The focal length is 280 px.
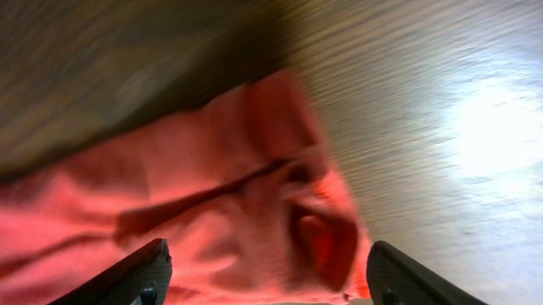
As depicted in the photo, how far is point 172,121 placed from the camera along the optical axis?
116 millimetres

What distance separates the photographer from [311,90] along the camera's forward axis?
0.10 metres

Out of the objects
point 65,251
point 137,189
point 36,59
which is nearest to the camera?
point 36,59

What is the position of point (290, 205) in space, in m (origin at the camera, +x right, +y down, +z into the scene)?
(0.008, 0.024, 0.129)

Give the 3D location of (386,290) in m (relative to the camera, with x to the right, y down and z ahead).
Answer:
(0.034, 0.040, 0.081)

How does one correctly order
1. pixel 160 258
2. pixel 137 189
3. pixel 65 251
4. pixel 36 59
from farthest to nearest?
pixel 65 251
pixel 137 189
pixel 36 59
pixel 160 258

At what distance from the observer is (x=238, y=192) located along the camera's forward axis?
132 mm

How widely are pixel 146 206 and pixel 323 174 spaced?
3.63 inches

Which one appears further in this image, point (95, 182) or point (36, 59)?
point (95, 182)

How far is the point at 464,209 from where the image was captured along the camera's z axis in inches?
4.94

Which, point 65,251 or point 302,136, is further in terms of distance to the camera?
point 65,251

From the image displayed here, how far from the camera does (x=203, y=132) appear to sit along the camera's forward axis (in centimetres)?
11.6

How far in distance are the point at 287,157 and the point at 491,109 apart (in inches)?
2.94

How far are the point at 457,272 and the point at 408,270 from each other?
0.11 metres

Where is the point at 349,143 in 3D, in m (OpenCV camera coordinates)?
(0.031, -0.004, 0.113)

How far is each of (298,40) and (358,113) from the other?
0.04 metres

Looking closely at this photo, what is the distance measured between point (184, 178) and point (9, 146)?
9.4 cm

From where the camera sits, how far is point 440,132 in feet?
0.34

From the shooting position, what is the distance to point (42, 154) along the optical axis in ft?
0.46

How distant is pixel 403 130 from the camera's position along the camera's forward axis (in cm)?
10.6

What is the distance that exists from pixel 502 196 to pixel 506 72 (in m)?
0.06

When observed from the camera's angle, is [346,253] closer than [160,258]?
No

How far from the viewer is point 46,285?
20.0 cm
